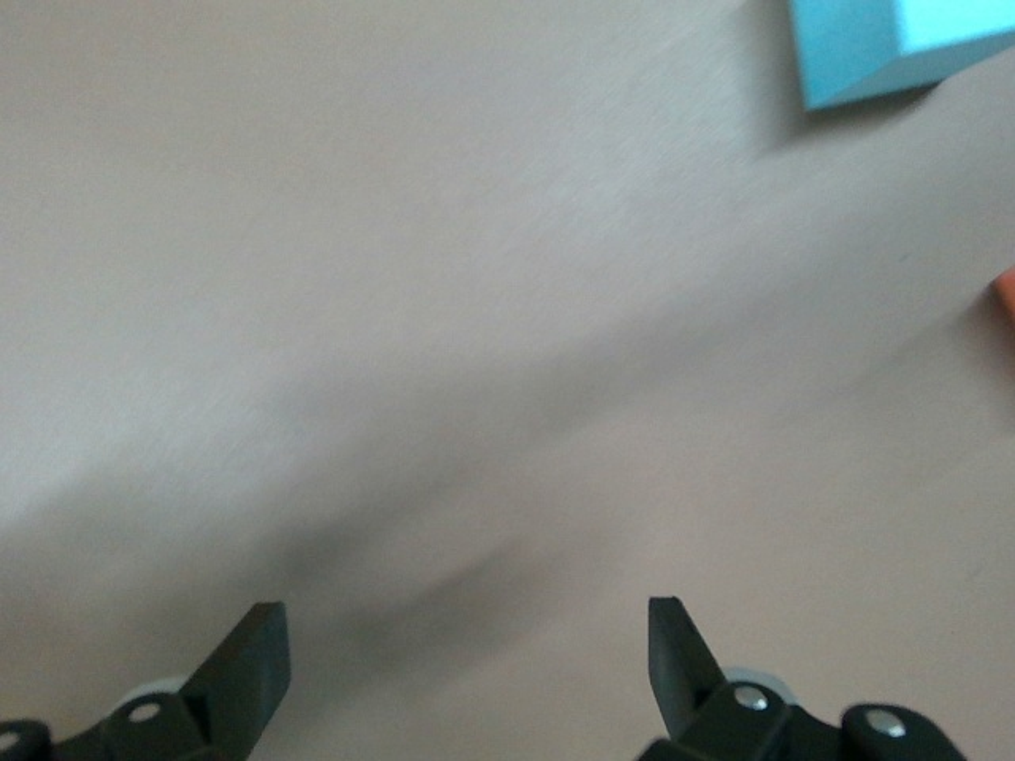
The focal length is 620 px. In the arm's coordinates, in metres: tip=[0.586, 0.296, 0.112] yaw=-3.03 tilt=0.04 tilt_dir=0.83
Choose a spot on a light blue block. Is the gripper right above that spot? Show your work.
Light blue block: at (861, 48)
Where the gripper would land: (492, 477)
Error right in the picture ~ 0.136 m
Error up in the picture ~ 0.168 m
Picture right, in the arm's axes = (cos(yaw), sin(yaw)) = (cos(-3.03), sin(-3.03)) = (-0.994, -0.111)
Picture up, in the arm's axes = (-sin(yaw), cos(yaw)) = (0.111, -0.994)
Move = error right * picture right + error up * picture up = 0.136 * (-0.994, -0.111) + 0.168 * (0.111, -0.994) = (-0.117, -0.182) m
Target = tip + move = (0.586, 0.296) + (-0.117, -0.182) = (0.469, 0.114) m
Distance to move = sqrt((-0.117)**2 + (-0.182)**2) = 0.216 m
Lined up (within 0.02 m)? 0.216 >= 0.02, so no
